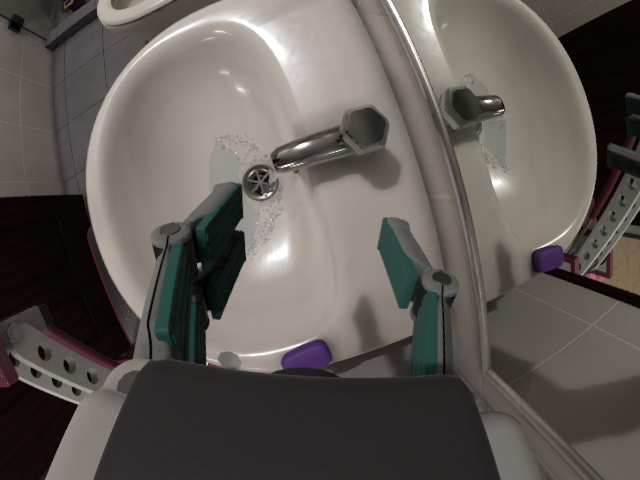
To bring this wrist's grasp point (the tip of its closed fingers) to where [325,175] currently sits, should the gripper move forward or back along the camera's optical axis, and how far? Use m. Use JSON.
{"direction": "forward", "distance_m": 0.224}

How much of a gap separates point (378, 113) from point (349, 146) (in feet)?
0.153

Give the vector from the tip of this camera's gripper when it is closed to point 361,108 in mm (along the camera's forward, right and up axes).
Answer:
(139, 46, 135)

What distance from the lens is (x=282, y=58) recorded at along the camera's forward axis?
1.087 feet

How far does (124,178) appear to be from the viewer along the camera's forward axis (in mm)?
377

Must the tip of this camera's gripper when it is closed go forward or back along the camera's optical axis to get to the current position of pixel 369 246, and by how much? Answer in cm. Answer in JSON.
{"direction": "forward", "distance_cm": 24.0}

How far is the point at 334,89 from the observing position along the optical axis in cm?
34.1

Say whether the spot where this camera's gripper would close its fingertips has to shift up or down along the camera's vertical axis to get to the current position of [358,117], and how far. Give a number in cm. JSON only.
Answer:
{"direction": "up", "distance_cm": 12.4}

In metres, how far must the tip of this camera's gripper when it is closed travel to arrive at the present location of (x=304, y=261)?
0.345

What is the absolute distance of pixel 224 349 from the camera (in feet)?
1.276

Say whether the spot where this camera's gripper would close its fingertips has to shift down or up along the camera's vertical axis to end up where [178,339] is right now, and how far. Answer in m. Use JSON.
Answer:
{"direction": "down", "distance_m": 0.022}

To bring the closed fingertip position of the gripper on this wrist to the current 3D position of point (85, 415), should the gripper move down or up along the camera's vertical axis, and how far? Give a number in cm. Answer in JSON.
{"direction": "down", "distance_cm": 2.7}

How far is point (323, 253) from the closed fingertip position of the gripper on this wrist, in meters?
0.280

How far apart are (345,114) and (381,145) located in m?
0.049

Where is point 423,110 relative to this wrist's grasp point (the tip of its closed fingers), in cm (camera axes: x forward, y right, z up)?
(15.7, 12.1, 14.8)

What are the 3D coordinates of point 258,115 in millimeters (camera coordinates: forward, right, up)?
(450, -104, 210)

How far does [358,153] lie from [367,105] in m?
0.052

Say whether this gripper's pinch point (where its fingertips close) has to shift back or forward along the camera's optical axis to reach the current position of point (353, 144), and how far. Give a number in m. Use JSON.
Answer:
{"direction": "forward", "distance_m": 0.147}

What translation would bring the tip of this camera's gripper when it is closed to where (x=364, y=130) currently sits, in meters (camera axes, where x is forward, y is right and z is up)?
(0.139, 0.048, 0.111)

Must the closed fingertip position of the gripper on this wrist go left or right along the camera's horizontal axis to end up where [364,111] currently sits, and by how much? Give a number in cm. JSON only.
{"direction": "right", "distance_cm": 4.9}
